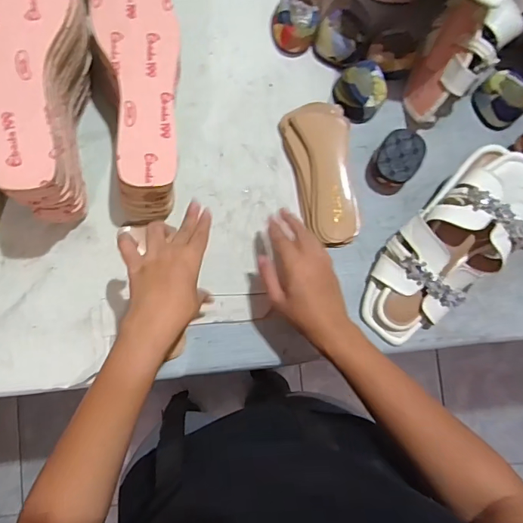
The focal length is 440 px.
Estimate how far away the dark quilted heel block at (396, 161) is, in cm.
51.7
